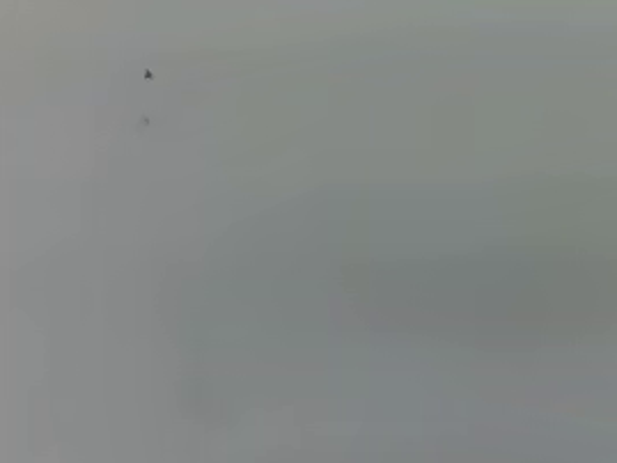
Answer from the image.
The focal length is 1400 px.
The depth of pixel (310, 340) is 514 millimetres.
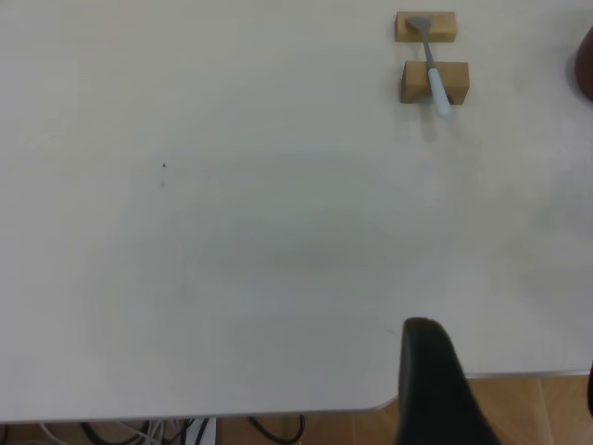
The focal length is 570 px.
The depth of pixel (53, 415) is 464 millimetres.
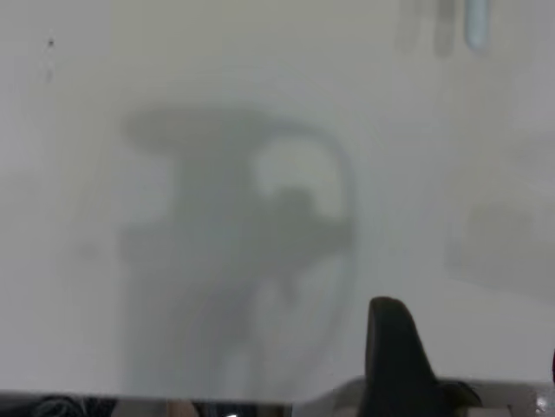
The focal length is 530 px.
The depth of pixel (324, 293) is 379 millimetres.
